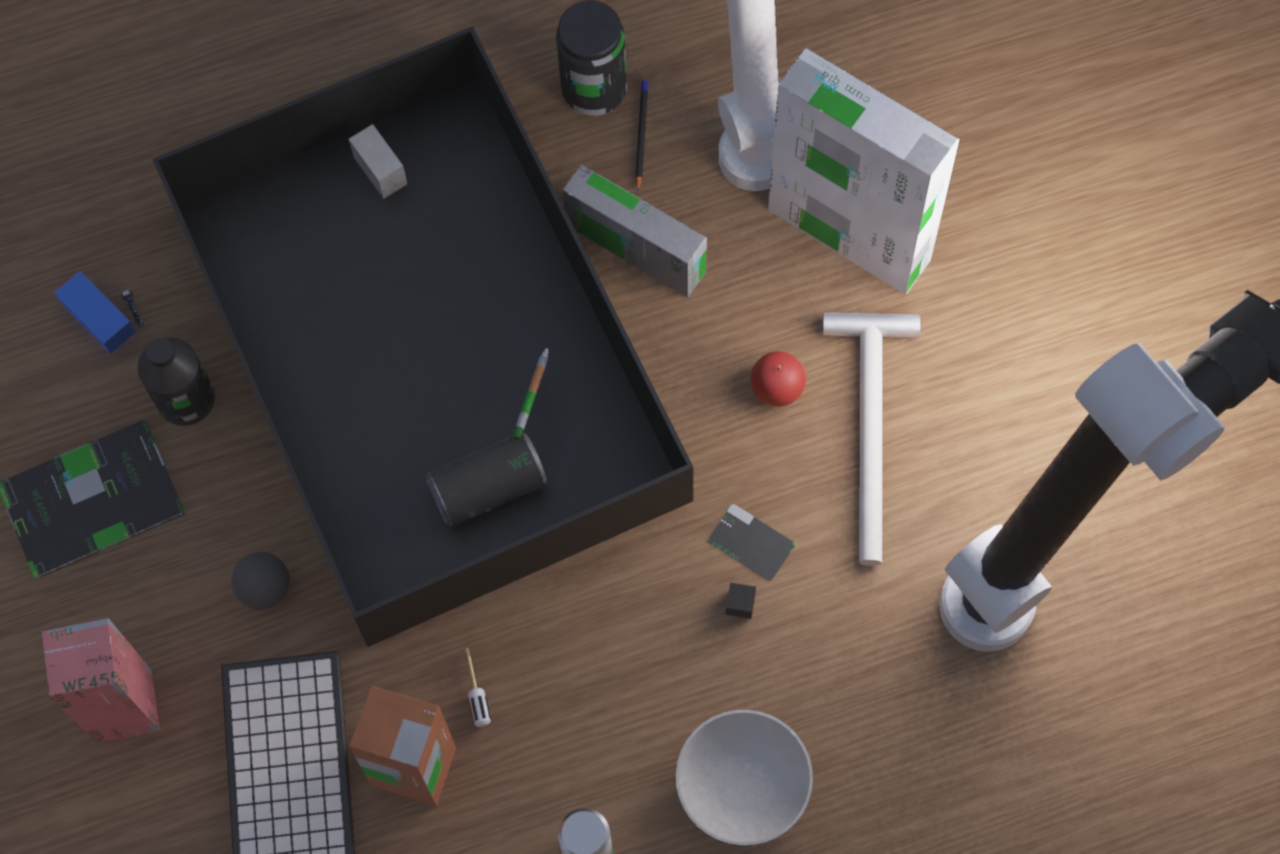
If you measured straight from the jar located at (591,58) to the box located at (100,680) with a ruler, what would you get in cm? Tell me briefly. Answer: Around 90 centimetres, point to point.
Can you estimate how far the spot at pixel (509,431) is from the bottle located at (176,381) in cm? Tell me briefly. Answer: They're about 38 centimetres apart.
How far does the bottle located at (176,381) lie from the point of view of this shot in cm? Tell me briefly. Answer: About 269 centimetres from the camera.
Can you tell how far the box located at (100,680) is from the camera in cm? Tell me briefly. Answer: The camera is 247 centimetres from the box located at (100,680).
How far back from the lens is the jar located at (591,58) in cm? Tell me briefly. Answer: The camera is 279 centimetres from the jar located at (591,58).
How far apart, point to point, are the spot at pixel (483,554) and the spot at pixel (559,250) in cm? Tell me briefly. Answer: It comes to 38 centimetres.
